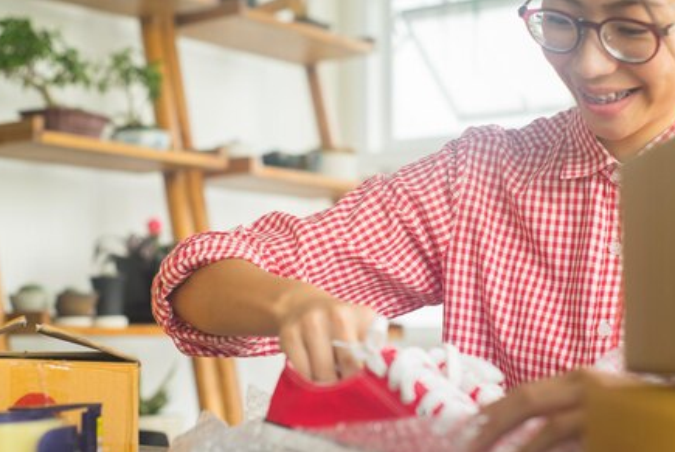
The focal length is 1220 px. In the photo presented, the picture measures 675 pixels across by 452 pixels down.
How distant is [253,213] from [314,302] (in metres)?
3.02

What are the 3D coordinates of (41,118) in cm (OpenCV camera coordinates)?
(-70, -25, 290)

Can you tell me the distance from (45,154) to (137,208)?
1.72ft

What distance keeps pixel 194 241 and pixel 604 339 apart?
1.55 feet

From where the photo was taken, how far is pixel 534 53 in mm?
3945

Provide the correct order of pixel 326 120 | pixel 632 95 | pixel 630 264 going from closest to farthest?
pixel 630 264 < pixel 632 95 < pixel 326 120

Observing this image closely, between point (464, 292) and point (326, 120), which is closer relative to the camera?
point (464, 292)

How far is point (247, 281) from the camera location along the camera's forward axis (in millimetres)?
1168

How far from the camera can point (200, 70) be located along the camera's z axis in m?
3.84

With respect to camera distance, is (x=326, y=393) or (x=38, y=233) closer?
(x=326, y=393)

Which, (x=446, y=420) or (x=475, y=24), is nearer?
(x=446, y=420)

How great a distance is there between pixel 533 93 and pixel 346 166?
26.3 inches

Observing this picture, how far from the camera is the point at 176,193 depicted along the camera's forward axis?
3.43 metres

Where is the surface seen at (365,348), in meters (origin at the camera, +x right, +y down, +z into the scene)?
(0.02, 0.09, 0.87)

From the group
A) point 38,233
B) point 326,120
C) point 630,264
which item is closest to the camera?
point 630,264

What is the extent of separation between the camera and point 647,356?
71 cm

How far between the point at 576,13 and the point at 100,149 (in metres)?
1.98

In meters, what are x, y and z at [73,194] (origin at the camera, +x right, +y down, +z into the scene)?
(-0.74, -0.09, 3.42)

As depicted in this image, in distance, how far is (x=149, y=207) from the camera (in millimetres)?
3646

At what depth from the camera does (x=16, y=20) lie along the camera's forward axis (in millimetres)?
2945

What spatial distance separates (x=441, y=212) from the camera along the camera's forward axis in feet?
4.90

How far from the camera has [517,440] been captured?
76 centimetres

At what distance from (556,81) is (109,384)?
297cm
